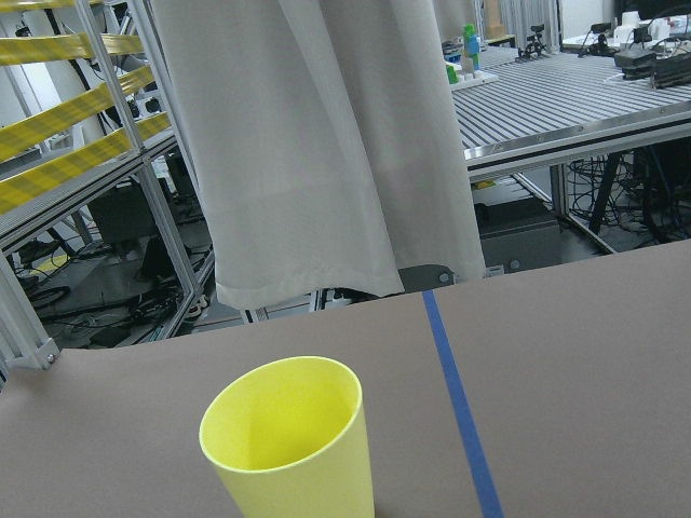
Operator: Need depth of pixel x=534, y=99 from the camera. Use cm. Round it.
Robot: 128
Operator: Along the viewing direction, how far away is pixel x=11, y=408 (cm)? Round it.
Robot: 45
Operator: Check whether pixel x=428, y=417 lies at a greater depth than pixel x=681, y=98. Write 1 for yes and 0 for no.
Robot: 0
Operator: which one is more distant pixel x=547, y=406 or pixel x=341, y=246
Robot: pixel x=341, y=246
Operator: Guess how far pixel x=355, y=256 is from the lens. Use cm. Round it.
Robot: 103
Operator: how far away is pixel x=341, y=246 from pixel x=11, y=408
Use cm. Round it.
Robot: 68
